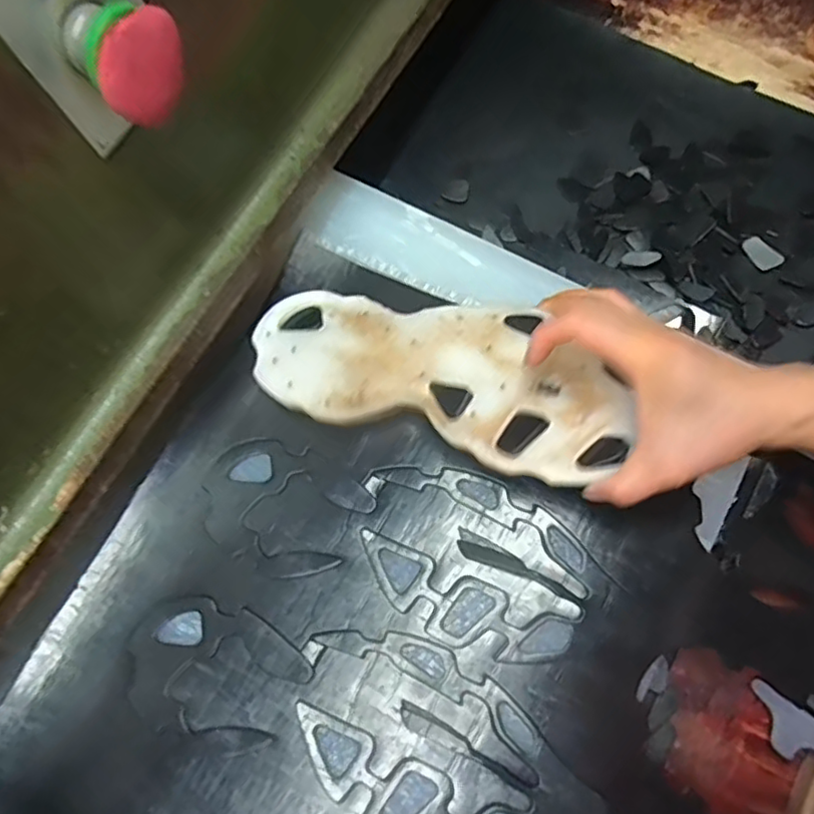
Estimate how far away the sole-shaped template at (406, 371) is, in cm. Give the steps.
Edge pixels: (259, 320), (636, 426)
True size: about 23.5 cm
Size in pixels = sqrt((636 - 259)^2 + (426 - 320)^2) = 392 px
Focal length: about 640 px
Distance = focal length * true size / size in pixels = 640 * 23.5 / 392 = 38.4 cm
